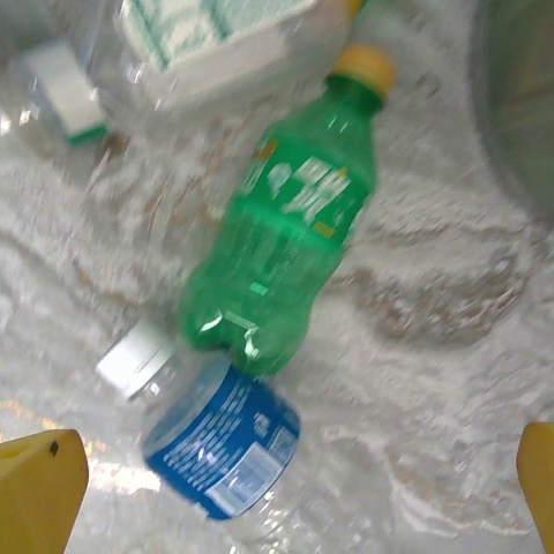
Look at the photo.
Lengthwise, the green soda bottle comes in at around 15.4cm.
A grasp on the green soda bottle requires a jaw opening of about 5.2cm.
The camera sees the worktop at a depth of 28.7cm.
